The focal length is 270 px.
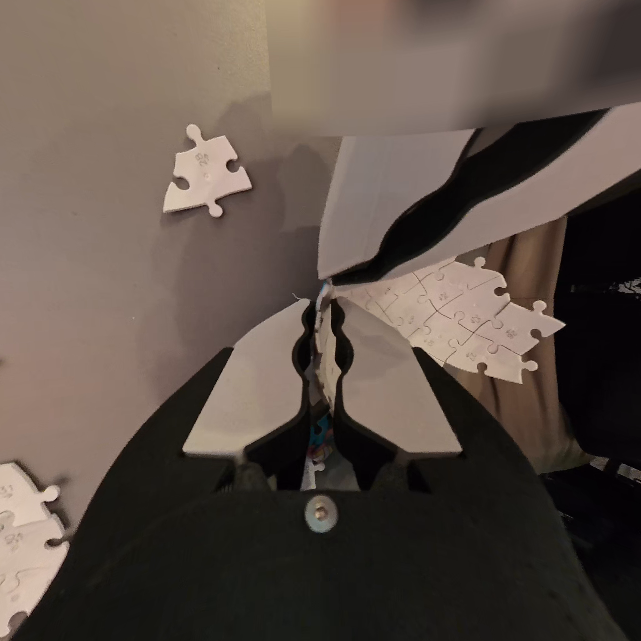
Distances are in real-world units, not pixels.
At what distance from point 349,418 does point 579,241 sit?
0.318m

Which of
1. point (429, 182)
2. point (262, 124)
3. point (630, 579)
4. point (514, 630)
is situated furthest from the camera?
point (630, 579)

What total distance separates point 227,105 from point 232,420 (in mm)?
136

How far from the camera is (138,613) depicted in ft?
0.126

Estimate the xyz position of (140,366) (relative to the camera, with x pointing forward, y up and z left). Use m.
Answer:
(0.125, -0.021, 0.081)

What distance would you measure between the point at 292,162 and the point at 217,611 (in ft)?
0.526

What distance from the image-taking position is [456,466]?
60 millimetres

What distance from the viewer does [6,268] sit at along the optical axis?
102 mm

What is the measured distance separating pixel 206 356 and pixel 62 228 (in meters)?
0.075

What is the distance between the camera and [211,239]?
13.1 cm

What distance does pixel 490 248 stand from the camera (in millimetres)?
287

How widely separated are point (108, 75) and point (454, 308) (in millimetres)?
200

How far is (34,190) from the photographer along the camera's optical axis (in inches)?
4.03

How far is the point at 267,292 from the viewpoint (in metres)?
0.146

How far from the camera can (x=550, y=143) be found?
5.5 cm

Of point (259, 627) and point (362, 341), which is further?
point (362, 341)

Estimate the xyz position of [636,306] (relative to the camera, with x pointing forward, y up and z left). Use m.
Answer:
(0.220, 0.011, -0.256)

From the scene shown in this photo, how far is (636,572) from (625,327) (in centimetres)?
31.0

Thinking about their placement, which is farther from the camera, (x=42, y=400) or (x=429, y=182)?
(x=42, y=400)

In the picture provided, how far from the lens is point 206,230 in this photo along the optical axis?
129 mm

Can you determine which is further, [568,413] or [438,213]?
[568,413]

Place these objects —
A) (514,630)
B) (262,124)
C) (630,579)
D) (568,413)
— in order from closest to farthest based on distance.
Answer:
1. (514,630)
2. (262,124)
3. (568,413)
4. (630,579)

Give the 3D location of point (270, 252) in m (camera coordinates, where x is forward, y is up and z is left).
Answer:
(0.144, 0.035, 0.026)
